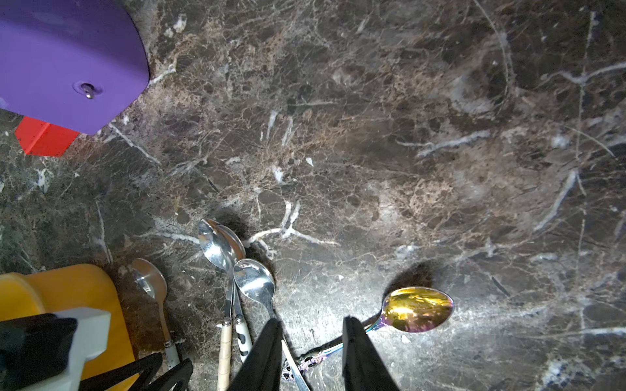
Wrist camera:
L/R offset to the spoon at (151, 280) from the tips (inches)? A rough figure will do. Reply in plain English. The left/right displacement of the spoon at (151, 280) relative to the tool tip is 7 in left.
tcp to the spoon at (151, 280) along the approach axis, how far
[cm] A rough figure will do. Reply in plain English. Along the gripper's pointing direction, the spoon at (151, 280) lies ahead of the fingertips by 11 cm.
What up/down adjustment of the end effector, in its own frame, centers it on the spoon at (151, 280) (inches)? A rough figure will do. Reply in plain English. The TCP, moving up or down in the gripper's own frame to center on the spoon at (151, 280), needs to go 4 in down.
